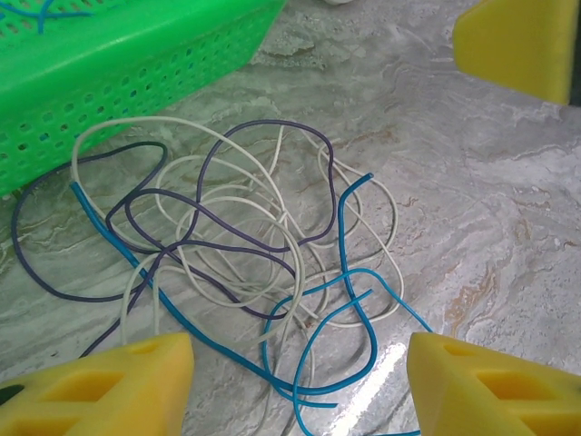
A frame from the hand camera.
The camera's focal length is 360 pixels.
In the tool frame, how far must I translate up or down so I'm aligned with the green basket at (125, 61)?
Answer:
The gripper should go 69 mm up.
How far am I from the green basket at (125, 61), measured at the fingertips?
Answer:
Something like 89 mm.
